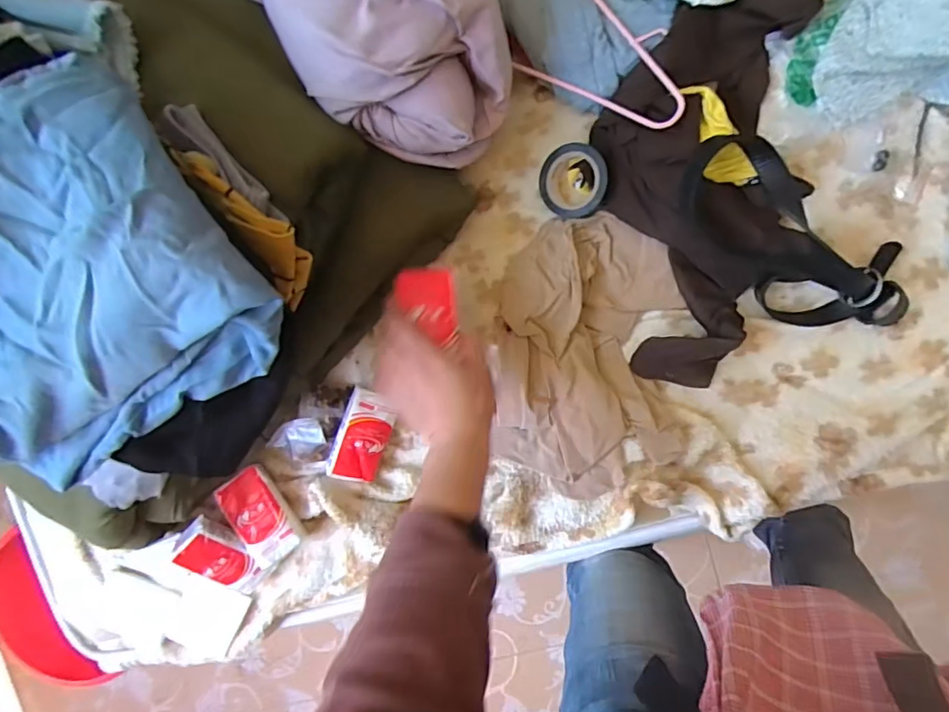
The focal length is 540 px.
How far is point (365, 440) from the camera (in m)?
0.570
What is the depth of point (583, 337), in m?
0.546
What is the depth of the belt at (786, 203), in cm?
51.2
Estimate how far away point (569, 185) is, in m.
0.519
